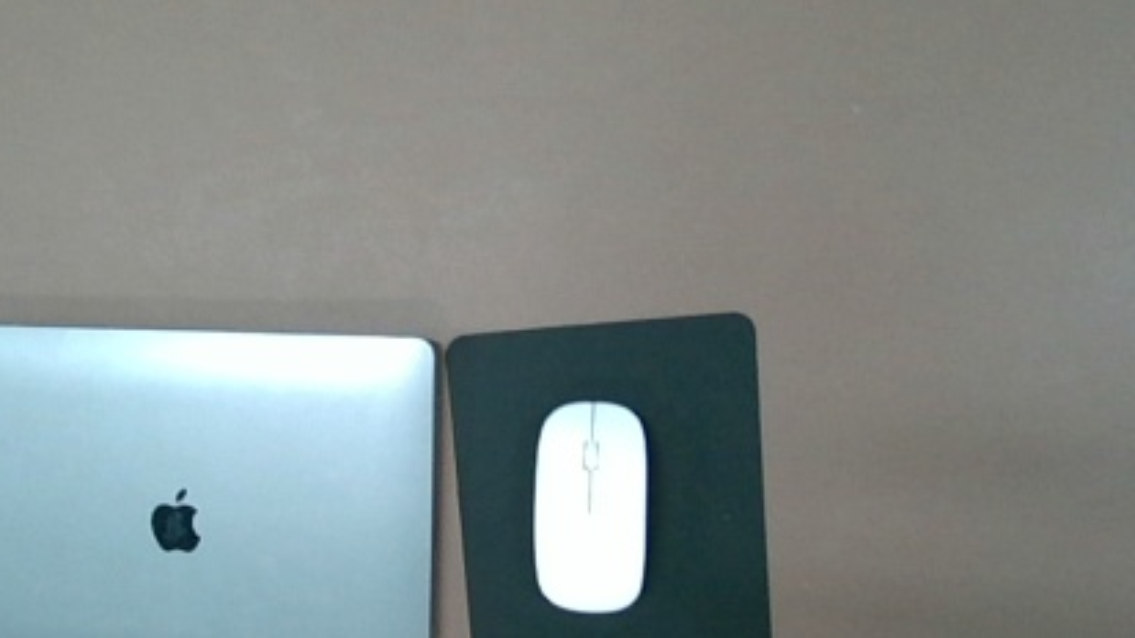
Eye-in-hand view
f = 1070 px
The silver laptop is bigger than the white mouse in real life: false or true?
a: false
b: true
b
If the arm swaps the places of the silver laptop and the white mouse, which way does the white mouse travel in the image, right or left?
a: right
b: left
b
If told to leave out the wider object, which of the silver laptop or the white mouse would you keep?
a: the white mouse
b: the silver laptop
a
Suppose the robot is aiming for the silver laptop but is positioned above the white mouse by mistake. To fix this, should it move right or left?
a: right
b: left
b
